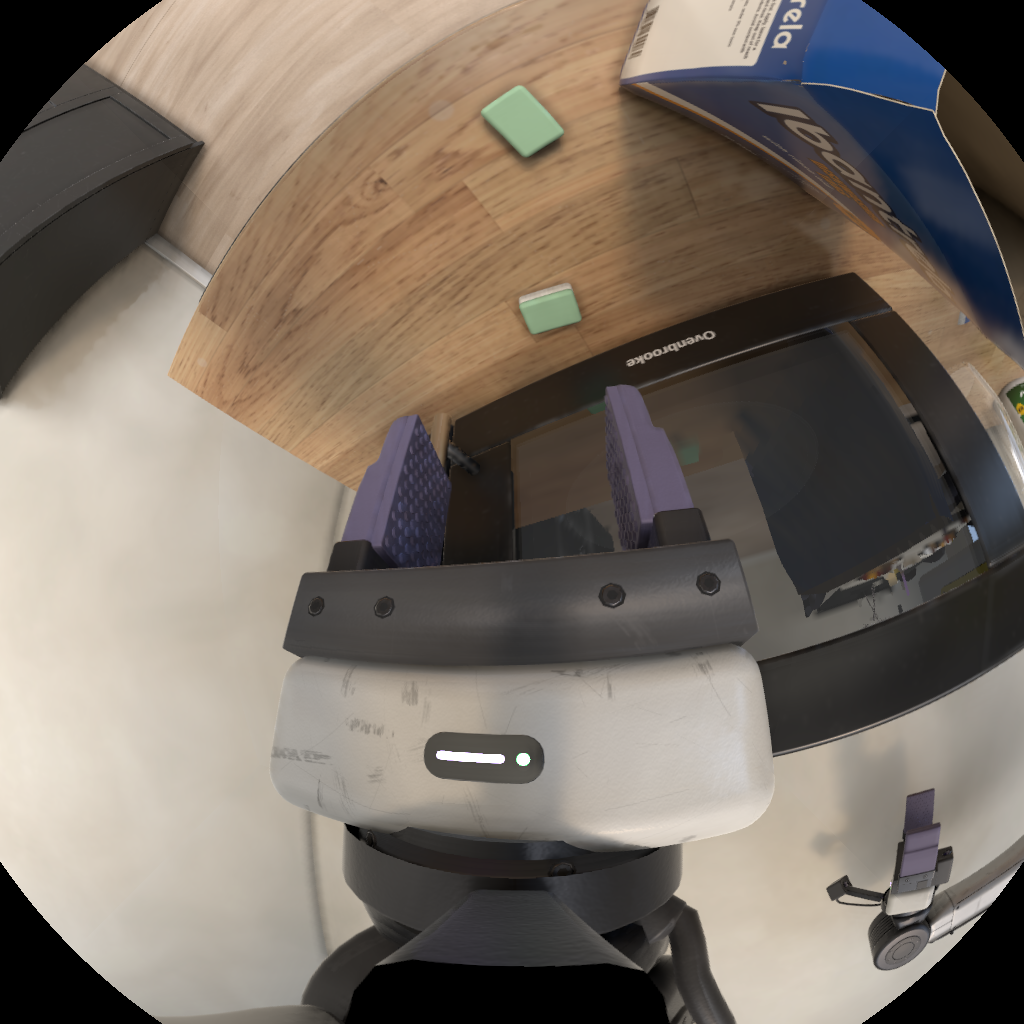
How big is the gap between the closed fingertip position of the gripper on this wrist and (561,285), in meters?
0.144

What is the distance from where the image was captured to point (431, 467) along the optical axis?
5.03 inches

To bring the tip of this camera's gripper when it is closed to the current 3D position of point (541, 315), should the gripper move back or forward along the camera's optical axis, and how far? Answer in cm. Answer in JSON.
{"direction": "forward", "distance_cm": 8.7}

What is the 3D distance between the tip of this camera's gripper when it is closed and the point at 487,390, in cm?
18.1

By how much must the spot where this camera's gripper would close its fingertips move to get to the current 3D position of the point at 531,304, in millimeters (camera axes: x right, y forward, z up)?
(10, 80, 105)

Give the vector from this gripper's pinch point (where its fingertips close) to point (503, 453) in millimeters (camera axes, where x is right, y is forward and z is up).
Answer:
(-8, 122, 15)

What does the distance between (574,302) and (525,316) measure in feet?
0.107

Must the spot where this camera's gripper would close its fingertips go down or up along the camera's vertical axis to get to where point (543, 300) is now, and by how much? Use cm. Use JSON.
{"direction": "up", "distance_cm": 10.6}

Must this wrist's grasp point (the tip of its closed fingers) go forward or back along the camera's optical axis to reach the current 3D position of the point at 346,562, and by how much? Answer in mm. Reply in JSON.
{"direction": "back", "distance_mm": 45}

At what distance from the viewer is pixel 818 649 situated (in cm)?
10.7

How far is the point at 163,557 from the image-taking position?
0.630m

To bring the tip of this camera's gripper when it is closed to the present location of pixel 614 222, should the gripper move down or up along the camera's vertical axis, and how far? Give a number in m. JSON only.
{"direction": "up", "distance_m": 0.145}

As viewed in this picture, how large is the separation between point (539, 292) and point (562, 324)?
2.6 centimetres

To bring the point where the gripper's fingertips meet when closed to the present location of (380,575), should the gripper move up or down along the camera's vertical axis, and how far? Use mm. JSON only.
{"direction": "down", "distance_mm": 38}

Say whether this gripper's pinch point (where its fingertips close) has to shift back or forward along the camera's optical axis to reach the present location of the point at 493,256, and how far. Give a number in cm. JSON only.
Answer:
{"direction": "forward", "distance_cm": 6.2}

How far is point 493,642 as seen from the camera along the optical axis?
0.061 metres

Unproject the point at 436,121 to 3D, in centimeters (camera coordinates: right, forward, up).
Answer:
(-3.8, 11.3, 19.9)

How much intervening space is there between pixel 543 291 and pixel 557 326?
26 millimetres

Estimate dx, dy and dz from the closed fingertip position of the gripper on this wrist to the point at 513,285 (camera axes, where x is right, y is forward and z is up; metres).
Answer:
(-0.002, 0.081, 0.121)

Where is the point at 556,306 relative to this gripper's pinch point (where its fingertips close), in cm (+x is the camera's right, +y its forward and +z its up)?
(2.5, 8.1, 10.4)
